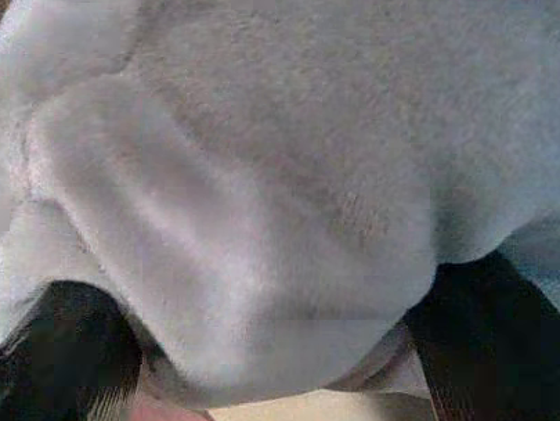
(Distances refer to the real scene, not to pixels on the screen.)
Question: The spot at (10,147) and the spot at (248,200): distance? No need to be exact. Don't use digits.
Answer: Four centimetres

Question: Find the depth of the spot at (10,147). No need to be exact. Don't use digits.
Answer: Eight centimetres

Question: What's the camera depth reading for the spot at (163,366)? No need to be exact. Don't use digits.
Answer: Seven centimetres

